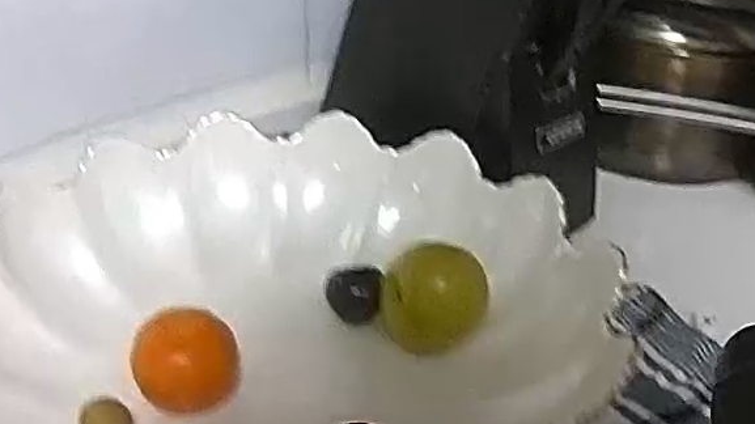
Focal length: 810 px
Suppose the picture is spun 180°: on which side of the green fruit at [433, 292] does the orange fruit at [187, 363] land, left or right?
right
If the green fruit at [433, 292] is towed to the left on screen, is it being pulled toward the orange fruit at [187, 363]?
yes
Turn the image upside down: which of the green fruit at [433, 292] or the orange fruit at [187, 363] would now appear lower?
the green fruit
